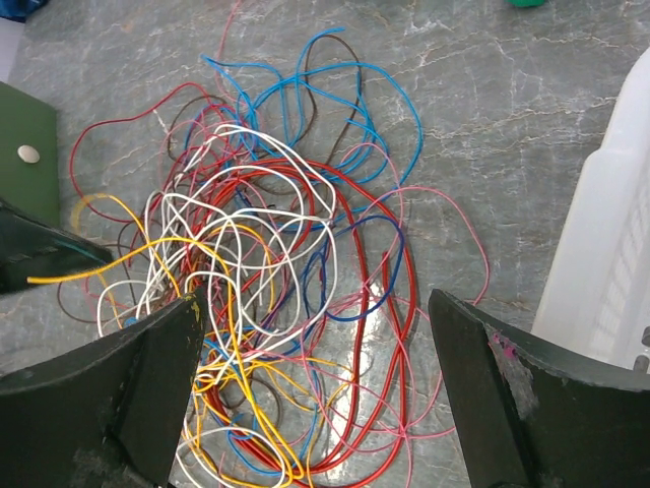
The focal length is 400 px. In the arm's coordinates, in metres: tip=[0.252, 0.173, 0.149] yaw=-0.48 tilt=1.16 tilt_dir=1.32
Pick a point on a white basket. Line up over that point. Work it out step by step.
White basket: at (594, 305)
Going straight down, the gripper lands at: (408, 317)
Gap right in the image ≈ 0.091 m
Gap up in the image ≈ -0.004 m
Image right, in the arm's axes = (cos(yaw), sin(yaw)) = (cos(-0.48), sin(-0.48)) = (0.887, -0.462)
Image up, in the arm's axes = (-sin(yaw), cos(yaw)) = (0.462, 0.887)
Move = gap right · image right + gap up · image up = 0.091 · (0.887, -0.462) + (-0.004) · (0.462, 0.887) = (0.079, -0.046) m
New position = tip + move = (0.252, 0.173) + (0.079, -0.046) = (0.331, 0.127) m
Length of the move = √(0.079² + (-0.046)²) = 0.091 m
Already lined up (within 0.02 m)? 0.091 ≥ 0.02, so no
